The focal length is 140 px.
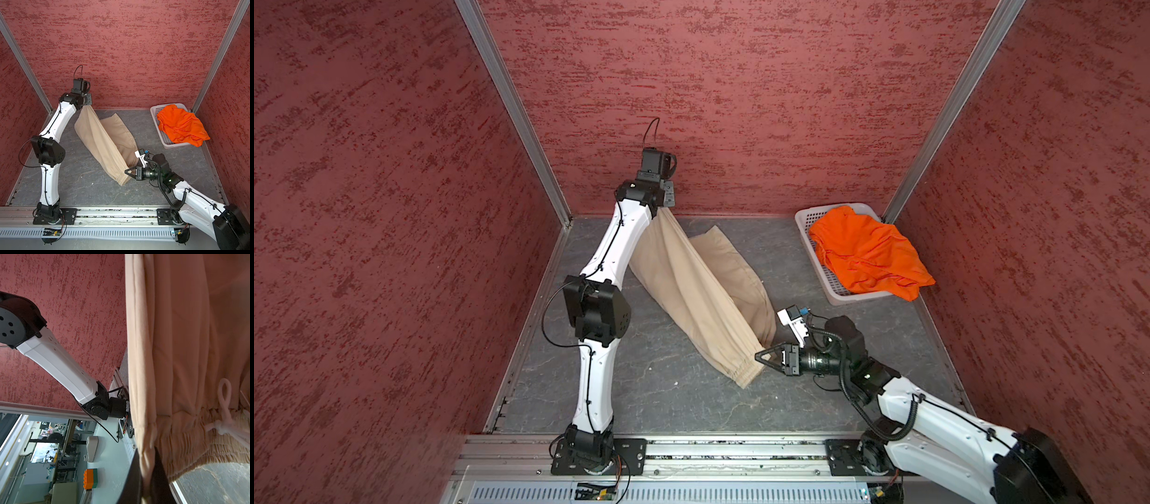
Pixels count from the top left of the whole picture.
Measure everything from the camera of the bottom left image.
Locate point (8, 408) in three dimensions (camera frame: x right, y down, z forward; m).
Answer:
(-0.532, 0.128, 0.732)

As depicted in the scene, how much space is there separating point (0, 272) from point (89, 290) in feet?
0.956

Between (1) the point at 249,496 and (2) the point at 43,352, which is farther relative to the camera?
(2) the point at 43,352

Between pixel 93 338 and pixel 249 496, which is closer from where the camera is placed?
pixel 249 496

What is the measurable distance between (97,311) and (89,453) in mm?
659

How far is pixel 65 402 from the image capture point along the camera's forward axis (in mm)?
789

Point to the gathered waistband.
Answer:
(227, 434)

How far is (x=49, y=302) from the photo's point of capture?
0.606 meters

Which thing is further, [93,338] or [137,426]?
[93,338]

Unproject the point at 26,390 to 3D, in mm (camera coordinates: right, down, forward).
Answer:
(-452, 47, 723)

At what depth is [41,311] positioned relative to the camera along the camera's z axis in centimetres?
61.1

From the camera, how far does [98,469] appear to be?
0.684 metres

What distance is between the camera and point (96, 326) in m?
0.674

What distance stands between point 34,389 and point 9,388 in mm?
91

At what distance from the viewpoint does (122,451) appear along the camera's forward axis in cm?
47.2

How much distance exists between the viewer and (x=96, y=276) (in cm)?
60.1

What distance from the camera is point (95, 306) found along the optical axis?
643 millimetres

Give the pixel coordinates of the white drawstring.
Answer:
[225, 410]

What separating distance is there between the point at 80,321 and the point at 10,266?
269mm
